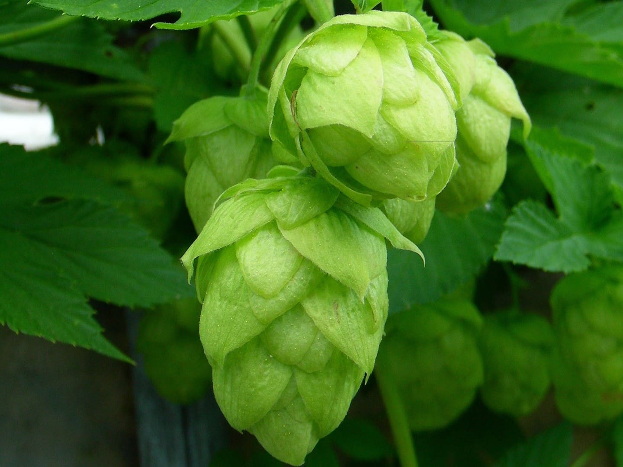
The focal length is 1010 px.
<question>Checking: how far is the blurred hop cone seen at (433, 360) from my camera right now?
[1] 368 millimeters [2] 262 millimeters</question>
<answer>[2] 262 millimeters</answer>
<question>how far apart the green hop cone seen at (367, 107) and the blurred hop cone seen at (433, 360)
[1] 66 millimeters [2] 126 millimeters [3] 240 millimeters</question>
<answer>[2] 126 millimeters</answer>
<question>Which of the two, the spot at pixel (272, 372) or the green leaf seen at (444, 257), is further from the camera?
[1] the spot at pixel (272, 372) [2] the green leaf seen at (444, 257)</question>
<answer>[2] the green leaf seen at (444, 257)</answer>
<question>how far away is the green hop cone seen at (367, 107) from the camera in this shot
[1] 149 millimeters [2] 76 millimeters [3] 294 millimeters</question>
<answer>[1] 149 millimeters</answer>
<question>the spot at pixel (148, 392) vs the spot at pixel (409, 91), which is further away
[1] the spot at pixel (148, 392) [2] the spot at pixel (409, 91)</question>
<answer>[1] the spot at pixel (148, 392)</answer>
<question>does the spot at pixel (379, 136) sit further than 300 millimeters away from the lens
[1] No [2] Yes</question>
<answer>[1] No</answer>
